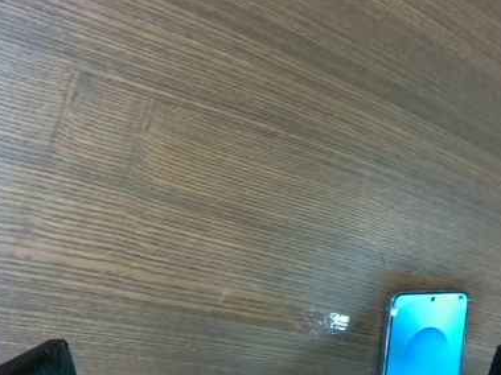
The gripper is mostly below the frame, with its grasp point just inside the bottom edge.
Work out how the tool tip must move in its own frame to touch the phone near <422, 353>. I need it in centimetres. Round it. right: 9 cm, down: 15 cm, forward: 15 cm
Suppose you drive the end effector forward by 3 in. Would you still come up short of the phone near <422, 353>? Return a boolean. true
